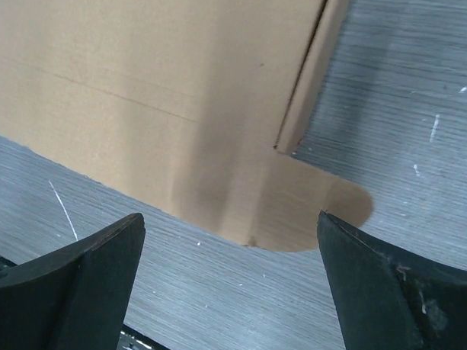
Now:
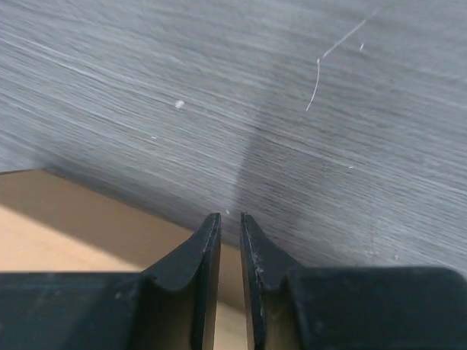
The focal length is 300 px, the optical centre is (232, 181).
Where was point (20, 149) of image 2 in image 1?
out of view
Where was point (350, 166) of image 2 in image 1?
out of view
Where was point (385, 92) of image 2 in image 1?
out of view
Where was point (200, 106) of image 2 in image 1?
out of view
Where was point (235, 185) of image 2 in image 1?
out of view
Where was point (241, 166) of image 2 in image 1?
out of view
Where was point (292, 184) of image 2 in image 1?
out of view
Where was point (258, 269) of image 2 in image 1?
on the gripper
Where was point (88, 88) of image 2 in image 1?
out of view
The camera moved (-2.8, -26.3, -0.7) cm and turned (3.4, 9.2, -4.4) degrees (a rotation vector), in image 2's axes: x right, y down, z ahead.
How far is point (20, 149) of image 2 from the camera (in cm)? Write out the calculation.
Match in image 1: out of view, so can't triangulate
Depth: about 22.3 cm
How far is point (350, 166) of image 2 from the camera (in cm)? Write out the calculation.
Match in image 1: out of view, so can't triangulate
Depth: about 17.5 cm
